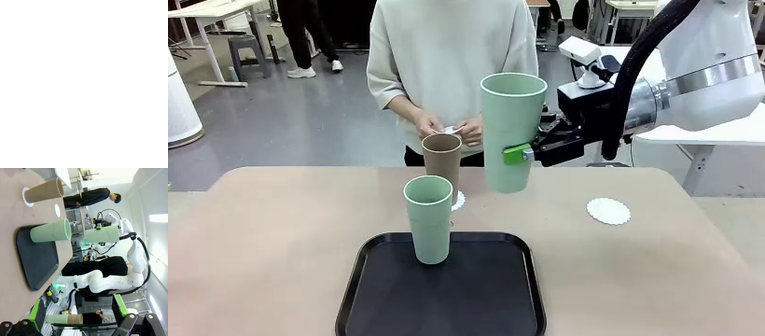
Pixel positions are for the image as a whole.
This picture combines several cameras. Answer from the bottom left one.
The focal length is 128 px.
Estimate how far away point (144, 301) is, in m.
3.458
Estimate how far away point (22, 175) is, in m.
0.474
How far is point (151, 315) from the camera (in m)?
0.084
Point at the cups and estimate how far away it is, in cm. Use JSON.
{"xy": [51, 231], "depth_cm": 48.1}
